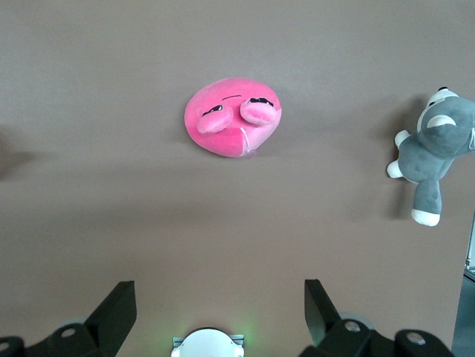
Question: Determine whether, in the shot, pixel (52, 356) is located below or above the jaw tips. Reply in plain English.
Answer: In the shot, pixel (52, 356) is below the jaw tips.

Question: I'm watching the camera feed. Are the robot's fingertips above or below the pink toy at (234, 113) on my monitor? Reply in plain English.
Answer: In the image, the robot's fingertips are below the pink toy at (234, 113).

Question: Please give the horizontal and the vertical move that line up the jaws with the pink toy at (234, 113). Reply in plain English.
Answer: 7 mm to the right and 131 mm up, then it's aligned.

